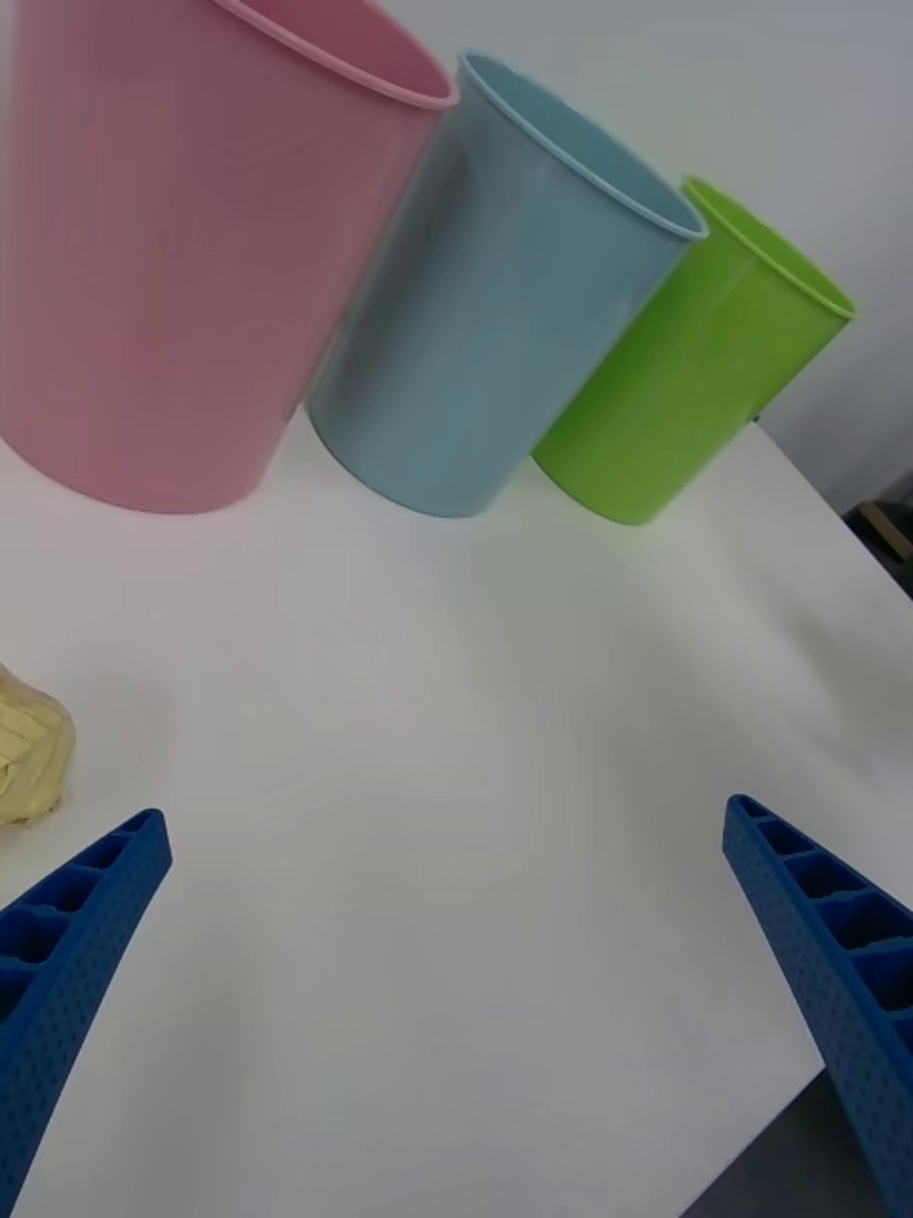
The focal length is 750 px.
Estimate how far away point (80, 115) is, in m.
0.26
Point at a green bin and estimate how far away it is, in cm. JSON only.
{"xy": [683, 370], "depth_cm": 53.5}
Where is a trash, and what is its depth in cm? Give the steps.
Location: (29, 756)
Edge pixels: (38, 691), (38, 821)
Apparent span = 821 - 691 = 130 px
Real span ≈ 4.0 cm
Distance = focal length * real span / apparent span = 750 * 4.0 / 130 = 23.1 cm
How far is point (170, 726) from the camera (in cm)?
30.5
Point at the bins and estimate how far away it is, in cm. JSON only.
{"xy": [505, 286], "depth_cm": 39.1}
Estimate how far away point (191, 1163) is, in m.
0.22
